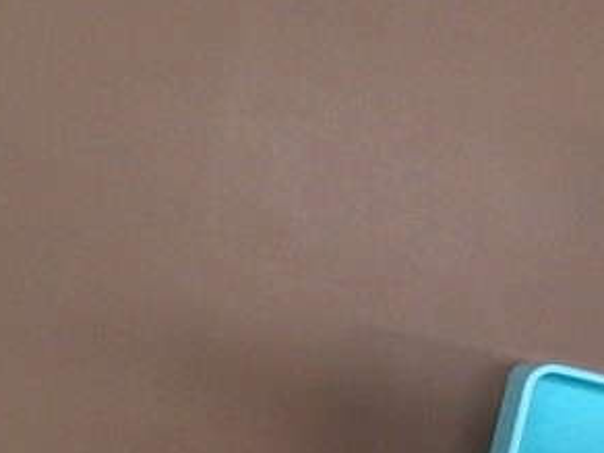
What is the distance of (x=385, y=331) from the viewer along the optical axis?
50.5 centimetres

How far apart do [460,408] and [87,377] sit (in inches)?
9.54

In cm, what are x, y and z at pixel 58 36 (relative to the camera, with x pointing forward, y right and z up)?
(53.7, -15.4, 12.0)

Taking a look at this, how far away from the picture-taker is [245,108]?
523mm

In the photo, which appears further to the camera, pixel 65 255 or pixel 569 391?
pixel 65 255

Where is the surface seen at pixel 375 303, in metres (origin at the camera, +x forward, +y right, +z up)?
(0.507, 0.047, -0.049)

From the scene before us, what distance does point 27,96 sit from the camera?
53.7 centimetres

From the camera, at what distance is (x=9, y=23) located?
54.1 centimetres

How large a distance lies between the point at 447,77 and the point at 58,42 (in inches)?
9.79

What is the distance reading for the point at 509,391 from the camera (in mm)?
467

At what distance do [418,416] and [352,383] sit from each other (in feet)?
0.155

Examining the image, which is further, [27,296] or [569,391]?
[27,296]

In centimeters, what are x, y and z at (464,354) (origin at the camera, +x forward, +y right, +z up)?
(49.9, 10.3, -8.2)

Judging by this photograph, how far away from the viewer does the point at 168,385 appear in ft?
1.694

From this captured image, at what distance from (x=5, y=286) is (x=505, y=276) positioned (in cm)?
32.3

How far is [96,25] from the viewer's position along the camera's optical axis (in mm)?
535

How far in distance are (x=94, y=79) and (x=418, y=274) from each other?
0.242 metres

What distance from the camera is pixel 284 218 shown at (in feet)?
1.693

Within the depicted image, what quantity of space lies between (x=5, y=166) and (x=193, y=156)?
0.124m

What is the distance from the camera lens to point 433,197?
50.8 cm
